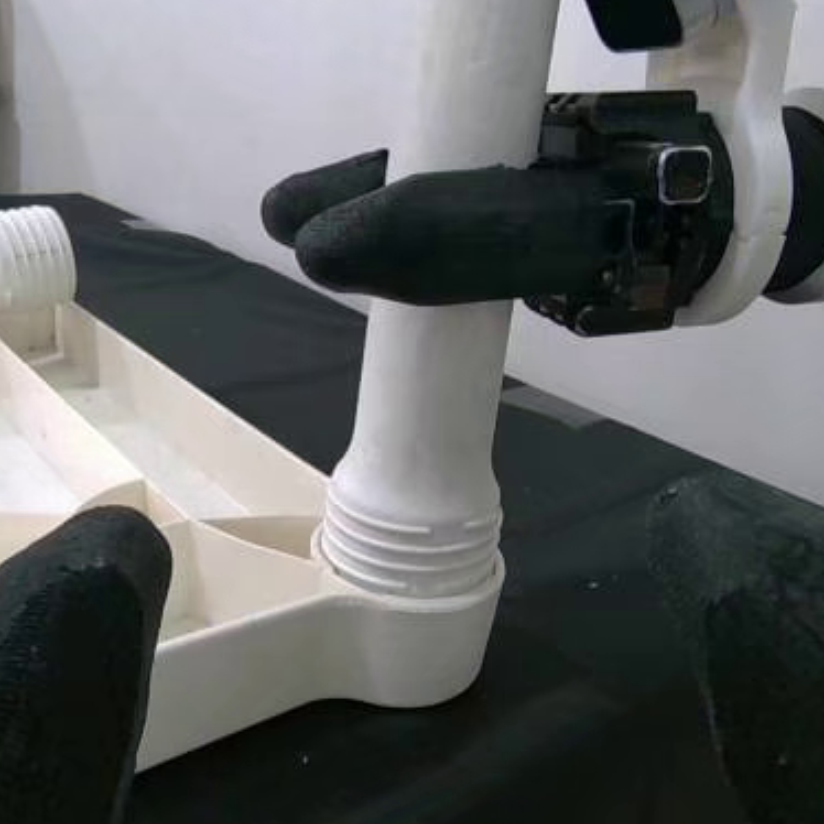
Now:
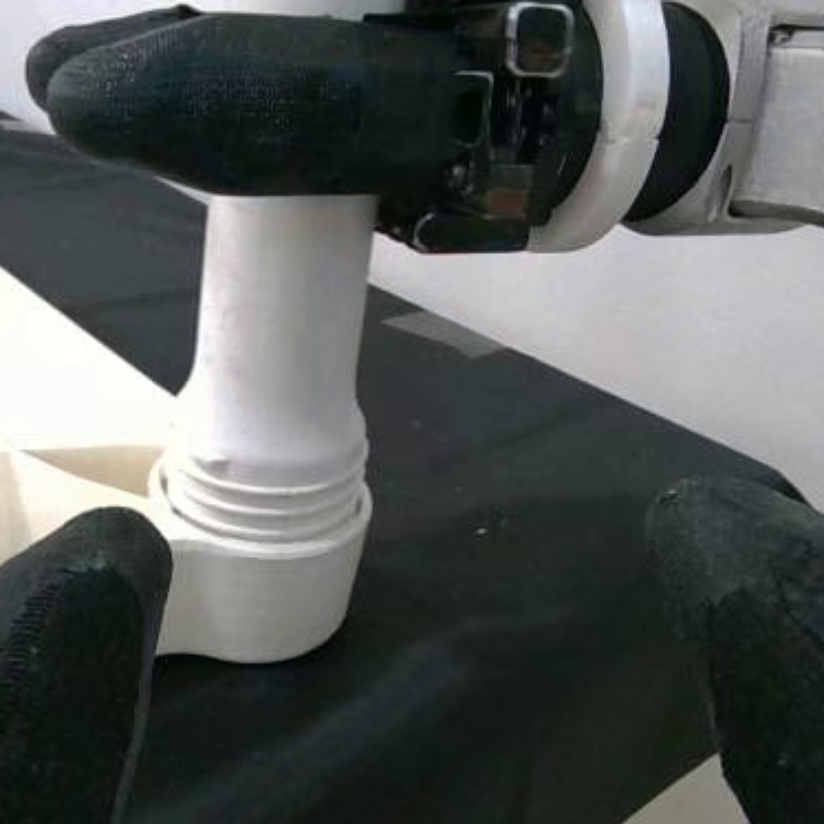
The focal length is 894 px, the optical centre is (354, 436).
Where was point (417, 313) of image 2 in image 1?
[521, 388]
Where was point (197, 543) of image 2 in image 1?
[355, 598]
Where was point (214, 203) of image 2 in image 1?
[377, 304]
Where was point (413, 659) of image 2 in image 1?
[540, 704]
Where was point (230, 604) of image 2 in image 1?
[382, 653]
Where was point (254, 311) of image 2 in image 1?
[405, 399]
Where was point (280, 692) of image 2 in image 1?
[425, 730]
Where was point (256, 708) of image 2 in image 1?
[405, 742]
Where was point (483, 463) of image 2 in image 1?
[593, 527]
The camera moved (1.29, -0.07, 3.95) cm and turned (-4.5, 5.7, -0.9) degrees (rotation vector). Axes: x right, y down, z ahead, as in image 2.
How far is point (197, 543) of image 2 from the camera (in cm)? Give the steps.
Same point in image 1: (355, 598)
Lens distortion: small
Corrected for the turn = (355, 598) rotated by (4.5, -5.7, 0.9) degrees = (264, 526)
Shift in x = 264 - 197 = 67 px
Pixels from centre = 264 - 354 = -90 px
Depth = (focal length * move right - pixels from centre * move ahead) / shift = (894 * 1.29 - (-90) * 3.95) / 67 = (1153.26 - (-355.5)) / 67 = 1508.76 / 67 = 22.5 cm
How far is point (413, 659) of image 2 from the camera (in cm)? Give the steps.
Same point in image 1: (540, 704)
Lens distortion: small
Corrected for the turn = (540, 704) rotated by (4.5, -5.7, 0.9) degrees = (442, 628)
Shift in y = 628 - 659 = -31 px
Pixels from centre = 628 - 436 = 192 px
Depth = (focal length * move down - pixels from centre * move ahead) / shift = (894 * (-0.07) - 192 * 3.95) / (-31) = (-62.58 - 758.4) / (-31) = -820.98 / (-31) = 26.5 cm
